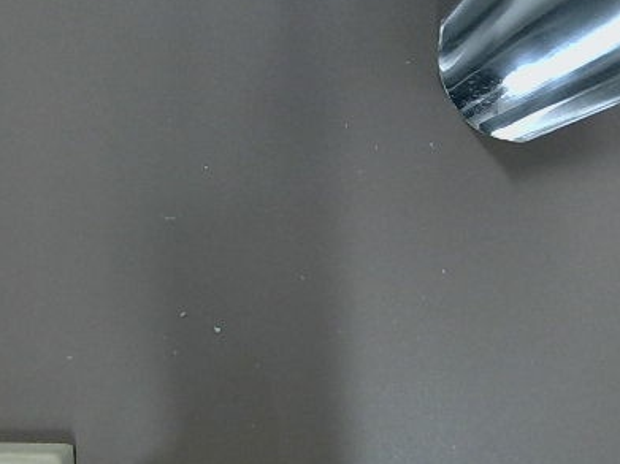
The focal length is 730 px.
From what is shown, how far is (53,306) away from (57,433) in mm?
66

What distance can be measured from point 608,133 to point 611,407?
0.134m

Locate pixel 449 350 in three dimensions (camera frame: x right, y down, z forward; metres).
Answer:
(0.069, 0.059, 0.363)

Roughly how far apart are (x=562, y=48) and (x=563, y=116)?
0.101ft

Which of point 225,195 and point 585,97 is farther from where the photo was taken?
point 225,195

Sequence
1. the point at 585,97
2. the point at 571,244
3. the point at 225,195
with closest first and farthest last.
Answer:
the point at 585,97, the point at 571,244, the point at 225,195

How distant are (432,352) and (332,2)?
183 millimetres

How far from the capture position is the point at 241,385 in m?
0.378

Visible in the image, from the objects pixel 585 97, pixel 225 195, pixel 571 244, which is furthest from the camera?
pixel 225 195

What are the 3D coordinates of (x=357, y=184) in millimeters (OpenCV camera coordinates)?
(24, -24, 368)

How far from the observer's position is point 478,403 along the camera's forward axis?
362 millimetres

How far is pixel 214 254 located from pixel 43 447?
131 millimetres

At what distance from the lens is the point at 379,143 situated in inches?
14.40

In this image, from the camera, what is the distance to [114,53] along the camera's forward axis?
1.260 feet

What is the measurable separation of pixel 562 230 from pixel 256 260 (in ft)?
0.503

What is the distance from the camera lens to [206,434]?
38.1cm

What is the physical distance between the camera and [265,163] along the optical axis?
1.228 ft

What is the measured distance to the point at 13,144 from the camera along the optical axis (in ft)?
1.289

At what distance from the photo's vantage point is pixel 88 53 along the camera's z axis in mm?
386

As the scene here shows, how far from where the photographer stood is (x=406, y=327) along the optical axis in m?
0.366

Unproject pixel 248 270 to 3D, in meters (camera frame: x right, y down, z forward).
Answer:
(-0.031, 0.019, 0.377)

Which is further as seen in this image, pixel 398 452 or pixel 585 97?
pixel 398 452

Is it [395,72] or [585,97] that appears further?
[395,72]
